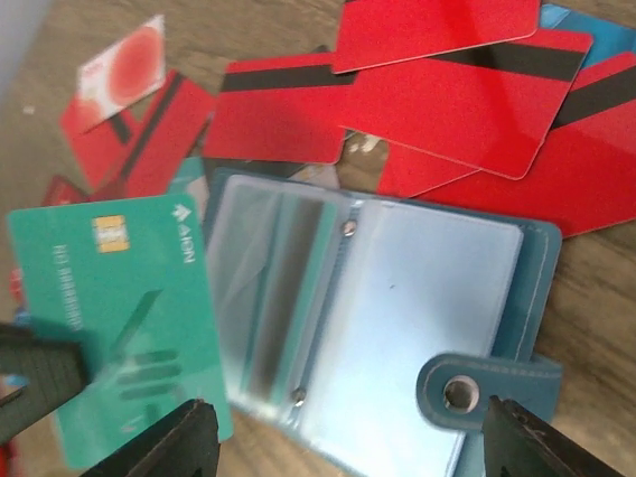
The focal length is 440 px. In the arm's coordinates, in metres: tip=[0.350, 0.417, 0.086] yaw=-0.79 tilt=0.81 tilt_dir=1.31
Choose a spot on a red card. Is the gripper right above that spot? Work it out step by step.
Red card: at (607, 167)
Where the gripper would land: (430, 408)
Offset right in the picture ≈ 0.060 m
Offset up in the picture ≈ 0.075 m
Picture right, in the arm's axes = (cos(yaw), sin(yaw)) = (cos(-0.79), sin(-0.79)) = (0.704, -0.710)
Picture up, in the arm's axes = (-sin(yaw), cos(yaw)) = (0.710, 0.704)
Move = offset right · picture right + offset up · picture up = 0.060 · (0.704, -0.710) + 0.075 · (0.710, 0.704) = (0.095, 0.010) m
Goal = tip + move = (0.350, 0.417) + (0.095, 0.010) = (0.445, 0.427) m
Length of the move = √(0.095² + 0.010²) = 0.096 m
Lined up (within 0.02 m)? 0.096 ≥ 0.02, so no
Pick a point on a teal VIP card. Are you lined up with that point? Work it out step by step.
Teal VIP card: at (117, 282)
Where the gripper would land: (430, 408)
Offset right in the picture ≈ -0.076 m
Offset up in the picture ≈ 0.039 m
Picture right, in the arm's axes = (cos(yaw), sin(yaw)) = (cos(-0.79), sin(-0.79)) = (0.704, -0.710)
Picture up, in the arm's axes = (-sin(yaw), cos(yaw)) = (0.710, 0.704)
Move = offset right · picture right + offset up · picture up = -0.076 · (0.704, -0.710) + 0.039 · (0.710, 0.704) = (-0.026, 0.081) m
Goal = tip + move = (0.350, 0.417) + (-0.026, 0.081) = (0.324, 0.498) m
Length of the move = √((-0.026)² + 0.081²) = 0.085 m
Lined up (within 0.02 m)? 0.085 ≥ 0.02, so no
